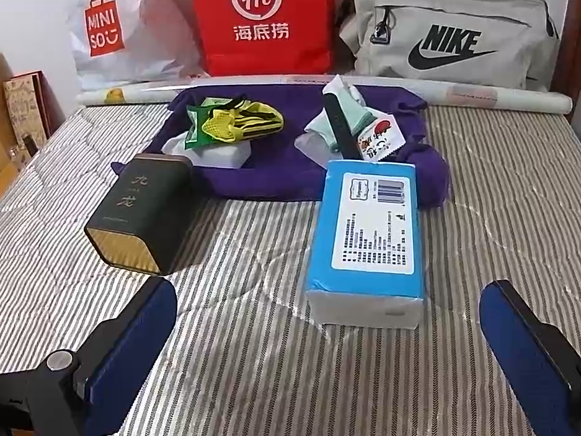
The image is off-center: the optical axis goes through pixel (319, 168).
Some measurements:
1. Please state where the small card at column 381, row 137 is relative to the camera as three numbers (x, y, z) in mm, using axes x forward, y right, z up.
(454, 63, 45)
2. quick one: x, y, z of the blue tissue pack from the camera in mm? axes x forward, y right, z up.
(285, 29, -72)
